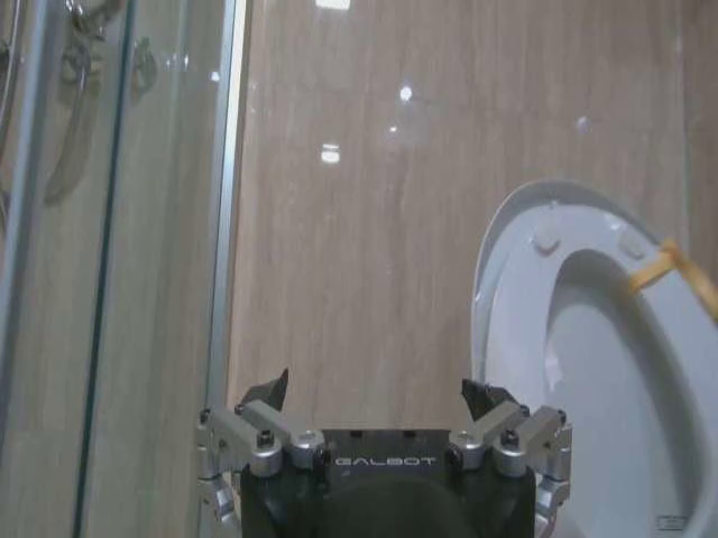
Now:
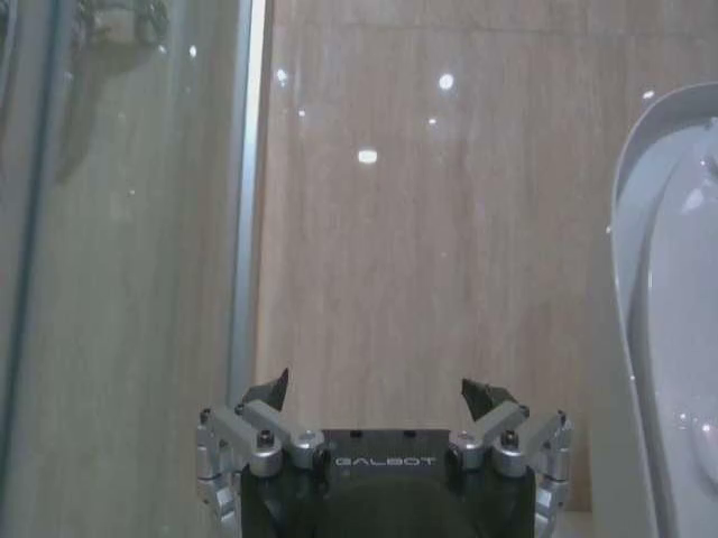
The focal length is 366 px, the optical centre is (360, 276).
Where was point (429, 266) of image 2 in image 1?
[370, 286]
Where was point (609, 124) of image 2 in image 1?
[510, 182]
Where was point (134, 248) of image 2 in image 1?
[125, 263]
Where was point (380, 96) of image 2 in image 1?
[335, 147]
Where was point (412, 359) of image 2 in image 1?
[355, 359]
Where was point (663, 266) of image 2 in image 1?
[506, 306]
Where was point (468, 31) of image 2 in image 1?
[406, 100]
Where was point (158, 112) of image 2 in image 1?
[147, 149]
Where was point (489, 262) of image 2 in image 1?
[416, 285]
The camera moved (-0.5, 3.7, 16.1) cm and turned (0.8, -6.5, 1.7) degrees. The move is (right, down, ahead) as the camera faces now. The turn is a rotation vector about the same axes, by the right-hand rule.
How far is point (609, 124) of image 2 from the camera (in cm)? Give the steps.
Same point in image 1: (510, 182)
Lens distortion: small, but non-square pixels can throw off triangulation
Estimated depth ≈ 63.2 cm
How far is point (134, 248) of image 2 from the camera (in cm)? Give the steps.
Same point in image 1: (125, 263)
Lens distortion: small
Without the rotation = (125, 263) rotated by (-0.8, 6.5, -1.7) degrees = (180, 275)
Shift in x = 180 − 134 = 46 px
Pixels from centre = 180 − 360 = -180 px
Depth = (focal length × move right − pixels from centre × move ahead) ÷ shift = (366 × (-0.5) − (-180) × 16.1) ÷ 46 = (-183 − (-2898)) ÷ 46 = 2715 ÷ 46 = 59.0 cm
